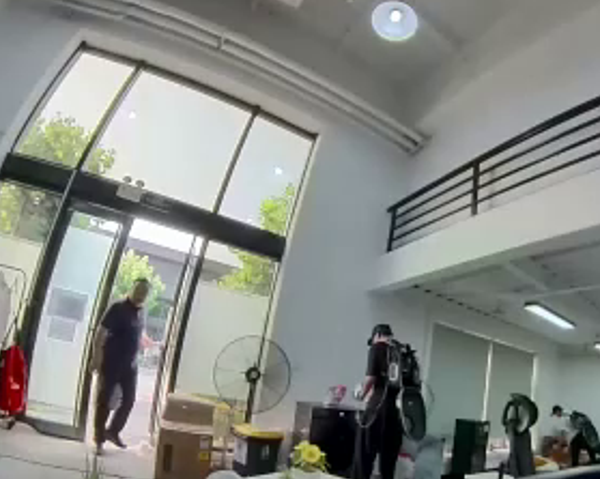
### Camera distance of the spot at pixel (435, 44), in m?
~4.012 m.

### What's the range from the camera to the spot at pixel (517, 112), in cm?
~301.2 cm.

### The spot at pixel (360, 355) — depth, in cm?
~374.2 cm.

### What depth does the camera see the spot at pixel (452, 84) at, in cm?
~411.8 cm.

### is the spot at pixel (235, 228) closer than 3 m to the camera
No.

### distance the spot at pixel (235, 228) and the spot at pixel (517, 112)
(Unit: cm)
~344.5 cm.

